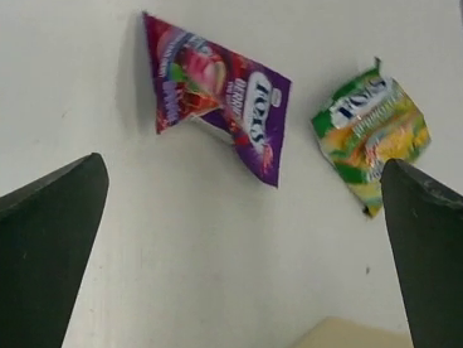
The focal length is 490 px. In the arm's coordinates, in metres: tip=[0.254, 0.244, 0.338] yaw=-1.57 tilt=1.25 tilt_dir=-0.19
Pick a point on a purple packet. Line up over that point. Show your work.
Purple packet: at (219, 97)
Going straight down, the gripper lands at: (70, 233)
Gap right in the picture ≈ 0.109 m
Gap up in the picture ≈ 0.126 m
Picture right, in the arm's axes = (cos(yaw), sin(yaw)) = (cos(-1.57), sin(-1.57)) = (0.001, -1.000)
Picture up, in the arm's axes = (-sin(yaw), cos(yaw)) = (1.000, 0.001)
Move = gap right × picture right + gap up × picture up = 0.109 × (0.001, -1.000) + 0.126 × (1.000, 0.001) = (0.126, -0.109) m
New position = tip + move = (0.254, 0.244) + (0.126, -0.109) = (0.380, 0.135) m
Distance to move = √(0.126² + (-0.109)²) = 0.167 m
Already lined up (within 0.02 m)? 0.167 ≥ 0.02, so no
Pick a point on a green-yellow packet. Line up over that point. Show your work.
Green-yellow packet: at (370, 135)
Going straight down, the gripper lands at: (70, 233)
Gap right in the picture ≈ 0.293 m
Gap up in the picture ≈ 0.117 m
Picture right, in the arm's axes = (cos(yaw), sin(yaw)) = (cos(-1.57), sin(-1.57)) = (0.001, -1.000)
Picture up, in the arm's axes = (-sin(yaw), cos(yaw)) = (1.000, 0.001)
Move = gap right × picture right + gap up × picture up = 0.293 × (0.001, -1.000) + 0.117 × (1.000, 0.001) = (0.117, -0.293) m
New position = tip + move = (0.254, 0.244) + (0.117, -0.293) = (0.371, -0.049) m
Distance to move = √(0.117² + (-0.293)²) = 0.315 m
Already lined up (within 0.02 m)? 0.315 ≥ 0.02, so no
